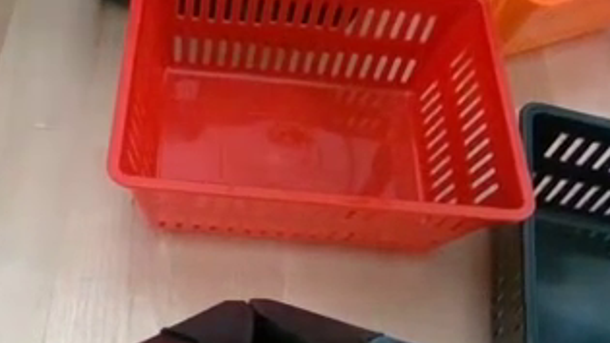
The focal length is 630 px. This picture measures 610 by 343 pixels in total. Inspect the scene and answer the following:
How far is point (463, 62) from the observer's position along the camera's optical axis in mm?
297

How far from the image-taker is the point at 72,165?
275 millimetres

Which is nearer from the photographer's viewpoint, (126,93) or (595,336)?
(126,93)

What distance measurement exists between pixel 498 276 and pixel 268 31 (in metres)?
0.149

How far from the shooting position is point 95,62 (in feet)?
1.015

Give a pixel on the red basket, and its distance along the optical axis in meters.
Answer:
(312, 113), 0.320 meters

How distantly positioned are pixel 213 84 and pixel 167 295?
0.115 metres

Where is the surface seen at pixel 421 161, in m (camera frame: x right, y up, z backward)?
(0.053, 0.004, -0.315)

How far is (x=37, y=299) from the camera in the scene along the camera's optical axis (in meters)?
0.238

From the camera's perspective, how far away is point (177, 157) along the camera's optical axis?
0.289 metres

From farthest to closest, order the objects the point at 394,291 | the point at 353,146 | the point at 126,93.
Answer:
1. the point at 353,146
2. the point at 394,291
3. the point at 126,93

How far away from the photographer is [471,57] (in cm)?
29.3

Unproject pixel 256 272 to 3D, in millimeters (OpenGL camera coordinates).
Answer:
(-21, -43, -268)

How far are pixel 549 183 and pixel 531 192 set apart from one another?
6.2 cm

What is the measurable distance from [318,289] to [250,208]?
0.053m

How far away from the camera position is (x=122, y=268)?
254 mm

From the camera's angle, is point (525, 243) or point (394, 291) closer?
point (525, 243)

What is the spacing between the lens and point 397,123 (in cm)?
32.9
